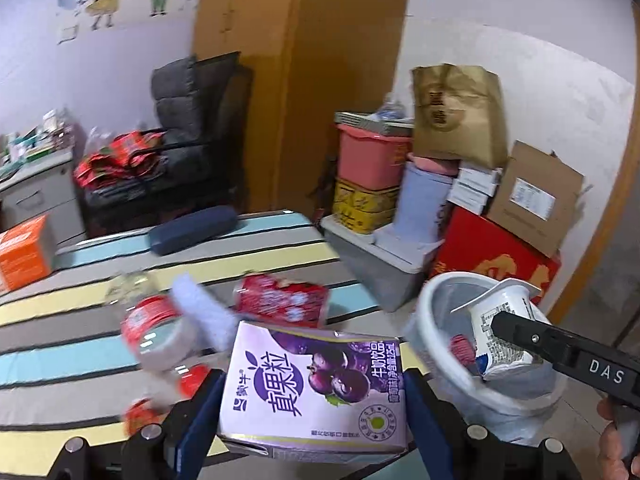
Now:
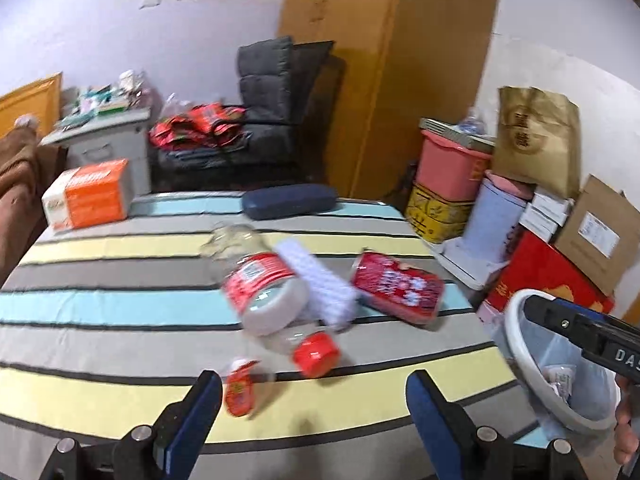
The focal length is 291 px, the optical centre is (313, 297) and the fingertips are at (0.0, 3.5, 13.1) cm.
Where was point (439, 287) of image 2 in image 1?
[323, 297]
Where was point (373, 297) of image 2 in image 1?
[259, 318]
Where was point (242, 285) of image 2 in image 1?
[131, 331]
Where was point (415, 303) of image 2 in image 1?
[299, 318]
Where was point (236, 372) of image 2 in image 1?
[132, 410]
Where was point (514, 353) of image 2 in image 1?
[426, 343]
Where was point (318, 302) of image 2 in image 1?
[207, 332]
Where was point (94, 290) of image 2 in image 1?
[31, 349]
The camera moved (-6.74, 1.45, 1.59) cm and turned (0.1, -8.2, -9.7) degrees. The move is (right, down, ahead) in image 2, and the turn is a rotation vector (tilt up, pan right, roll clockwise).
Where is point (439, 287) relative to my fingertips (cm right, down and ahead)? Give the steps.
Match in image 1: (323, 297)
Lens distortion: too large to triangulate
Estimated depth ≈ 24.1 cm
Right of the camera ≈ 11.3 cm
Down from the camera ≈ -0.9 cm
From the fingertips = (right, down, depth) - fingertips = (11.3, -0.9, 24.1) - (0.0, 3.5, 13.1) = (11.3, -4.4, 11.0) cm
Between the fingers? no
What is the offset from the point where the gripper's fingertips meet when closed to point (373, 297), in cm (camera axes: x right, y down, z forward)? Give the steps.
Match in image 1: (259, 318)
Lens distortion: small
With the camera's turn undone = (259, 318) rotated by (-0.1, 8.2, 9.7) degrees = (298, 312)
Disparity in x = 298 - 373 = -75 px
Pixels from centre = 298 - 313 = -15 px
Depth = (focal length * move right - pixels from centre * move ahead) / disparity = (291 * (-6.74) - (-15) * 1.59) / (-75) = (-1961.34 - (-23.85)) / (-75) = -1937.49 / (-75) = 25.8 cm
Right of the camera ≈ 5.5 cm
Down from the camera ≈ 0.0 cm
From the fingertips = (right, down, depth) - fingertips = (5.5, 0.0, 25.8) - (0.0, 3.5, 13.1) = (5.5, -3.5, 12.7) cm
Between the fingers? no
